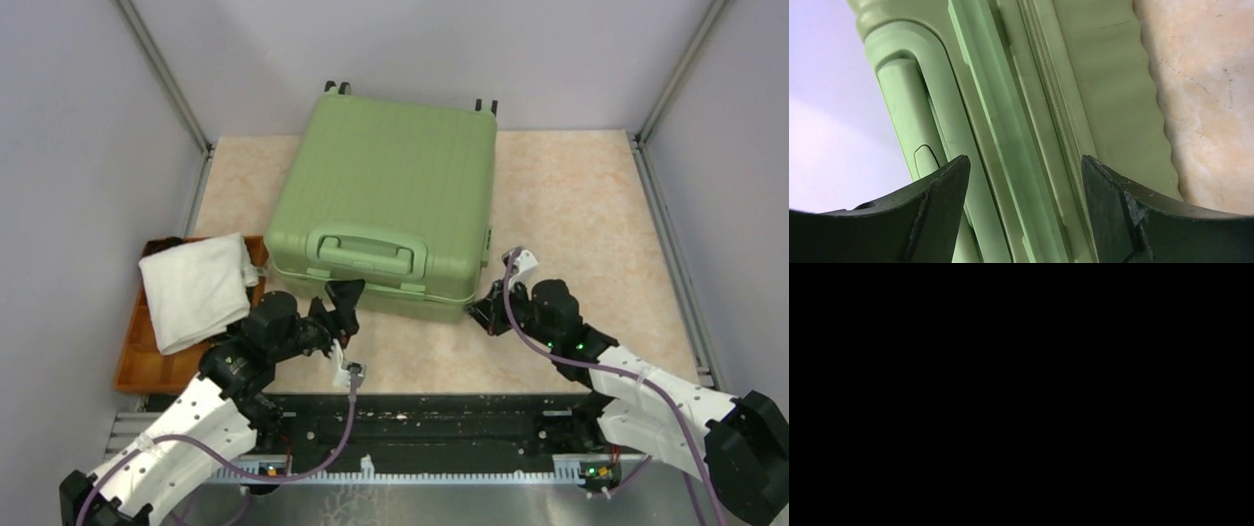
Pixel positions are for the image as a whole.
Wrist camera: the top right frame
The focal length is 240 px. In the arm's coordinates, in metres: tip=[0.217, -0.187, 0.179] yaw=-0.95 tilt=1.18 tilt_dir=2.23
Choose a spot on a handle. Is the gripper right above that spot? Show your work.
Handle: at (907, 104)
Going straight down, the gripper lands at: (1216, 95)
Gap right in the picture ≈ -0.061 m
Gap up in the picture ≈ 0.016 m (measured parallel to the ground, though from here the point appears below the landing spot)
Picture right, in the arm's axes = (cos(yaw), sin(yaw)) = (cos(-0.95), sin(-0.95)) = (0.582, -0.813)
Picture up, in the arm's axes = (-sin(yaw), cos(yaw)) = (0.813, 0.582)
Move = gap right × picture right + gap up × picture up = -0.061 × (0.582, -0.813) + 0.016 × (0.813, 0.582) = (-0.022, 0.059) m
Target = tip + move = (0.217, -0.187) + (-0.022, 0.059) = (0.195, -0.128) m
Distance to move = √((-0.022)² + 0.059²) = 0.063 m
Lined up (within 0.02 m)? 0.063 ≥ 0.02, so no
